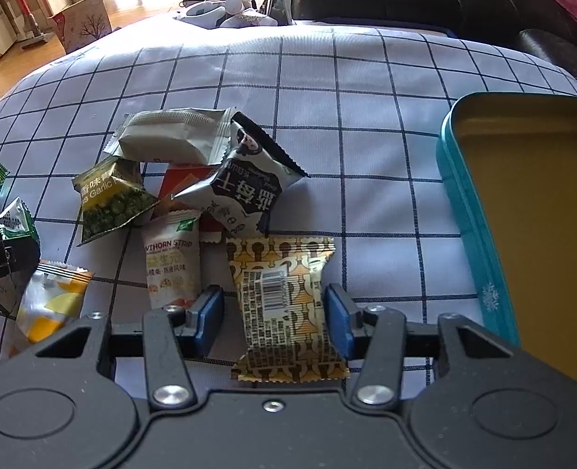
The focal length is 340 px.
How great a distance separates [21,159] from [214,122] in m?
0.183

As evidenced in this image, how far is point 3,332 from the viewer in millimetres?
160

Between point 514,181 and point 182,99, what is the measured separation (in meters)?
0.236

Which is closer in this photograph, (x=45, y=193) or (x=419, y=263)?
(x=419, y=263)

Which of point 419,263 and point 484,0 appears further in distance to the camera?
point 484,0

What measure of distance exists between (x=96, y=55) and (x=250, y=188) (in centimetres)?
24.0

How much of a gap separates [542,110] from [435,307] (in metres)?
0.170

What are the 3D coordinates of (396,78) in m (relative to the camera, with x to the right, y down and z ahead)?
(0.082, -0.115, 0.230)

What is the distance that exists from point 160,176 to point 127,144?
31mm

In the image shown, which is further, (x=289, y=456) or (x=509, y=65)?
(x=509, y=65)

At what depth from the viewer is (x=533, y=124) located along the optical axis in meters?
0.202

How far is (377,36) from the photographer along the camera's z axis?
0.248 metres

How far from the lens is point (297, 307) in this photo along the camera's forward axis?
0.443 feet

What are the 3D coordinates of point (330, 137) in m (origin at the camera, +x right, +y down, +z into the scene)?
(0.027, -0.060, 0.209)

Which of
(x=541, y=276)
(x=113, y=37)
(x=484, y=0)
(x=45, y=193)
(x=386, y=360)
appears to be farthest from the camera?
(x=484, y=0)

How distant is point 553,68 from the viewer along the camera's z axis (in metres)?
0.245

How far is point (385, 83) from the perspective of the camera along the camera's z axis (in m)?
0.228

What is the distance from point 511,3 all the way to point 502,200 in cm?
116.6

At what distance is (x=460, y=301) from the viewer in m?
0.163

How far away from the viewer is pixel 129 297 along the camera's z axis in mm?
172

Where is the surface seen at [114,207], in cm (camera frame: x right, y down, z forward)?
(-9.3, -1.4, 17.0)

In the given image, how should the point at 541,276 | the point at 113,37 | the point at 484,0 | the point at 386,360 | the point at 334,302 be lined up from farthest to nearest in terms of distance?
the point at 484,0
the point at 113,37
the point at 541,276
the point at 334,302
the point at 386,360

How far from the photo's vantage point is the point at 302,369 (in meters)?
0.132
